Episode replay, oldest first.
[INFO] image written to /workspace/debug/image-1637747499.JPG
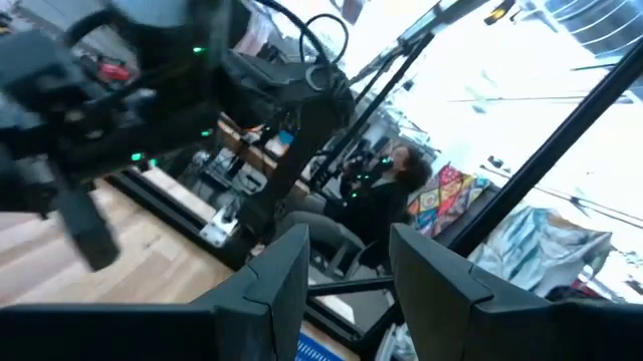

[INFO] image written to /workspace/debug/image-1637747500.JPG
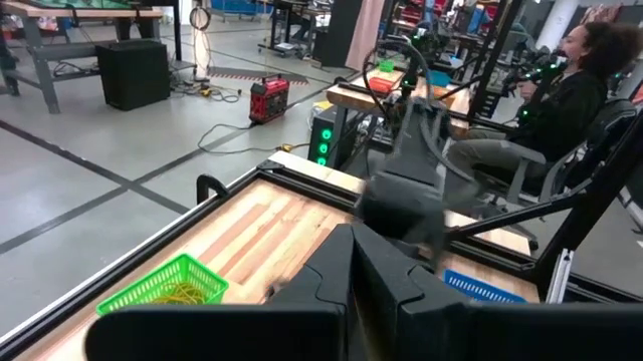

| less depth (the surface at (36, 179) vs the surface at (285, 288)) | surface at (285, 288) |
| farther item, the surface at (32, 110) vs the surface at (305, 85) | surface at (305, 85) |
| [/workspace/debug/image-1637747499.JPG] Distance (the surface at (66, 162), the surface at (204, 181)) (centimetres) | 263 |
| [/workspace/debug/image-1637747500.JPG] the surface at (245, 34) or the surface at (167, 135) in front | surface at (167, 135) |
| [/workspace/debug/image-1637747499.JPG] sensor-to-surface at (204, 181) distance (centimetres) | 273 |
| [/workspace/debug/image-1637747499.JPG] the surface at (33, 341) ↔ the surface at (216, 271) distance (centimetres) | 65 |
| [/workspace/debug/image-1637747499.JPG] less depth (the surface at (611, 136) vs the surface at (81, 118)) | surface at (81, 118) |
